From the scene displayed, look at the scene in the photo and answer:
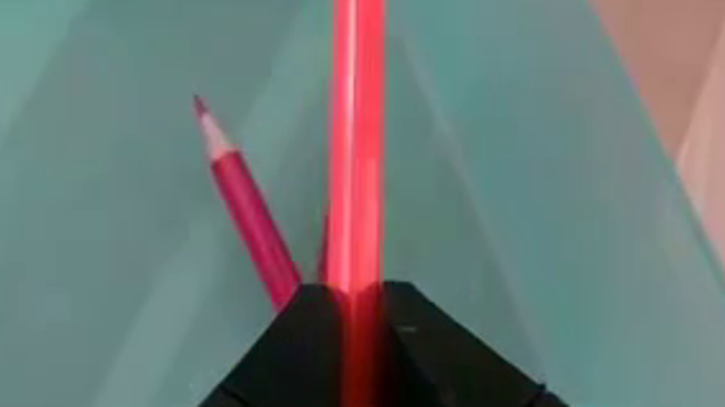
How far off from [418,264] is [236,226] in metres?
0.041

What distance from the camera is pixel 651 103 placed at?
0.204 m

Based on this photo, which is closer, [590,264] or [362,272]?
[362,272]

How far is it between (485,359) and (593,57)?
5.51 inches

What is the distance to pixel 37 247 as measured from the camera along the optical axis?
0.177 m

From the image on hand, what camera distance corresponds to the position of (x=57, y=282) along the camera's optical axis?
6.92 inches

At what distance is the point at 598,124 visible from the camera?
201 mm

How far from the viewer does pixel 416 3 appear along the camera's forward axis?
20.4cm

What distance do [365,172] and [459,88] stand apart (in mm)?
98

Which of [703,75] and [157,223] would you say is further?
[703,75]

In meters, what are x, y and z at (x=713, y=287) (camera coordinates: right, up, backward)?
(0.077, -0.019, -0.193)

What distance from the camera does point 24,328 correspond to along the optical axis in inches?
6.79

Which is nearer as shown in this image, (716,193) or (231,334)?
(231,334)

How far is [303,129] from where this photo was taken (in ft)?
0.629

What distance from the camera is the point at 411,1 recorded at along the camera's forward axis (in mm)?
204

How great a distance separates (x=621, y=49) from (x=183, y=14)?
106mm

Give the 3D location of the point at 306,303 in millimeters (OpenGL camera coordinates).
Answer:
(-7, -12, -97)
